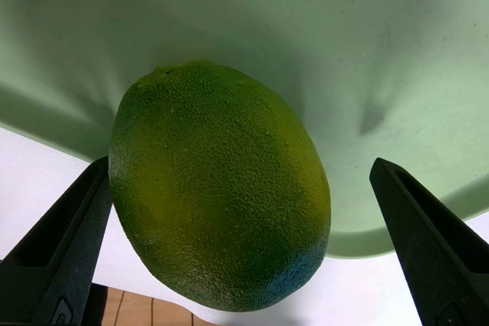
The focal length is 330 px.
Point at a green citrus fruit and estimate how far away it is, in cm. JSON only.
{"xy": [218, 186], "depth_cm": 7.6}
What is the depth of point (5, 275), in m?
0.07
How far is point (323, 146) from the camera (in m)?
0.13
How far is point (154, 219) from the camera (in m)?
0.08
